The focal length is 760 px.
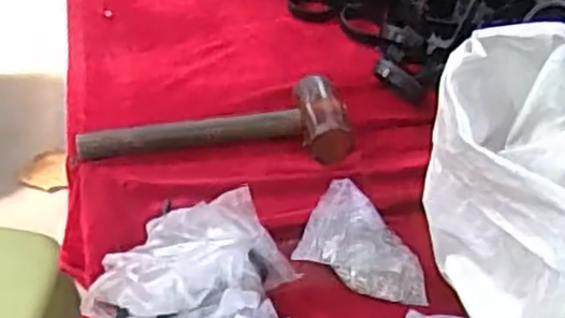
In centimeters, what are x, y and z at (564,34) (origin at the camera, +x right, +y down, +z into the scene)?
(26.5, -11.7, 71.2)

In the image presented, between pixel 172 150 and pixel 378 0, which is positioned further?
pixel 378 0

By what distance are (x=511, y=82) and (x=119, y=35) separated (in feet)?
1.736

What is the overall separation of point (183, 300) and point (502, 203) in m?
0.271

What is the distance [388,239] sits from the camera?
28.57 inches

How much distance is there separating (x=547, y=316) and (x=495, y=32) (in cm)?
29.1

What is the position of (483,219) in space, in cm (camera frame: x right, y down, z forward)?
(17.8, 5.4, 67.0)

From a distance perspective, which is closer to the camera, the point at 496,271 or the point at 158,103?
the point at 496,271

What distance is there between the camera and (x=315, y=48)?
102.0 cm

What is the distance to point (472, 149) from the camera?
2.039 ft

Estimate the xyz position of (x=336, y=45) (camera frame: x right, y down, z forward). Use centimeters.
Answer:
(7.3, -15.3, 102.7)

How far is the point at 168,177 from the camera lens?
81.3cm

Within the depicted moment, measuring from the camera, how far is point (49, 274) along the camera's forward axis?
1.097 m

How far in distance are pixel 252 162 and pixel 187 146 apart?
0.240 ft

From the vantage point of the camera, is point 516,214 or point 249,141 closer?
point 516,214

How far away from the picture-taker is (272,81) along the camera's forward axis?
94.8cm

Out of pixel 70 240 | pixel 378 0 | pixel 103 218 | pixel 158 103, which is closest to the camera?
pixel 103 218

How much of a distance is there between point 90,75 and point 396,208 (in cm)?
42.7

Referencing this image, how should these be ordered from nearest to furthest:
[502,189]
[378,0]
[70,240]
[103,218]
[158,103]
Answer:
1. [502,189]
2. [103,218]
3. [70,240]
4. [158,103]
5. [378,0]

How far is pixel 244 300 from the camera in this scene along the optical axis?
57.2cm

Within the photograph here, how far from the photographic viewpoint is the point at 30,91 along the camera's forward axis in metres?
2.019

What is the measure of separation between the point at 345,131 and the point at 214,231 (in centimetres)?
25.0

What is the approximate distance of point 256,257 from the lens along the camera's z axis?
65.4 centimetres
